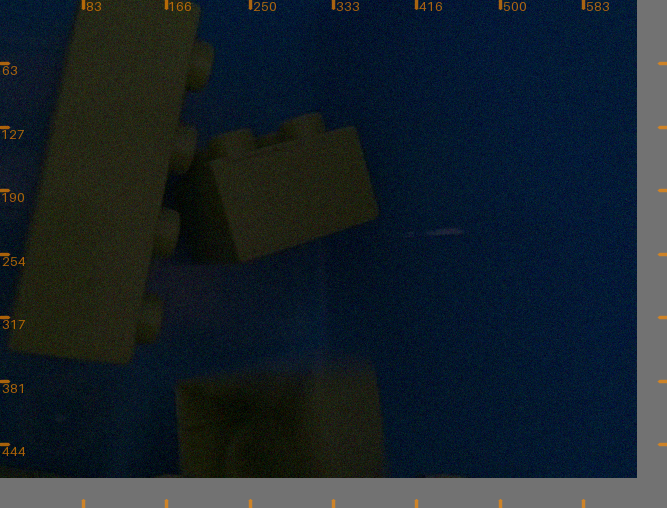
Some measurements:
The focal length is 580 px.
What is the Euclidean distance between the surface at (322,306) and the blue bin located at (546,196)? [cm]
around 7.1cm
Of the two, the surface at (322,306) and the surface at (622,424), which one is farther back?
the surface at (322,306)
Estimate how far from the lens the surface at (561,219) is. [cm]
around 8.8cm
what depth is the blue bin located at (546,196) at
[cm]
around 9.0cm
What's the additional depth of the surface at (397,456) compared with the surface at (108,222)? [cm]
around 2.9cm
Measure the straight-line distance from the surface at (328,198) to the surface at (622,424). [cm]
around 6.2cm
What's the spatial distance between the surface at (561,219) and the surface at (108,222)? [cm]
around 7.0cm
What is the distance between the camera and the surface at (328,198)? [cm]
around 11.3cm
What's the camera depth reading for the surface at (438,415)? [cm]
around 11.1cm
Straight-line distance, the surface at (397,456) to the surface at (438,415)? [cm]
around 1.8cm
